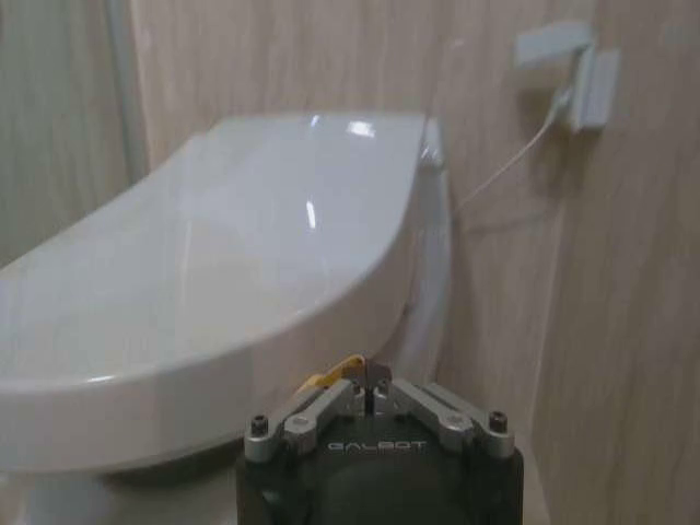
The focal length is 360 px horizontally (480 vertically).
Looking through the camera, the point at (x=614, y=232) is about 50.6 cm away.
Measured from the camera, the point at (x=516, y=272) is 72.2 cm away.
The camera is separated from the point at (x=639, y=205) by 45.2 cm.
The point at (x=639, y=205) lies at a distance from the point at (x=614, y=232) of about 5.9 cm.
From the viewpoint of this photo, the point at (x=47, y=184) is 80.5 cm away.
